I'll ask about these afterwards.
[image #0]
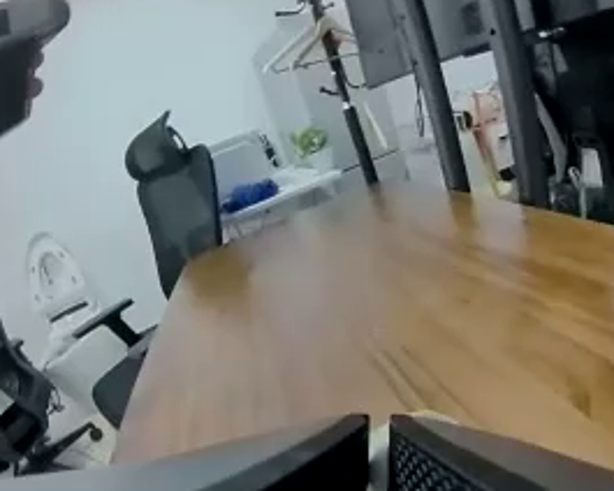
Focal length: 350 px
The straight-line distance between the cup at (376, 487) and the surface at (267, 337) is 28.0 cm.
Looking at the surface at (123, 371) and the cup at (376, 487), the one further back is the surface at (123, 371).
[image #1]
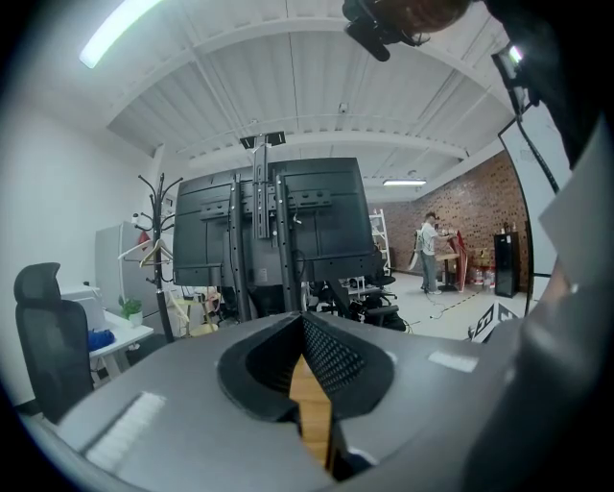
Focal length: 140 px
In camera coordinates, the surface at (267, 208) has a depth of 59.7 cm.
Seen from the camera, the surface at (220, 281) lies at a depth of 61.9 cm.
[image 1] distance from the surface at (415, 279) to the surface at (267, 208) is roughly 412.9 cm
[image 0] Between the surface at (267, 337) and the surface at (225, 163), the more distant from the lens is the surface at (225, 163).
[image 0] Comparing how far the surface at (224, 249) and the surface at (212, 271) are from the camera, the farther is the surface at (224, 249).
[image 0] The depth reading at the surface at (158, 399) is 33.2 cm.
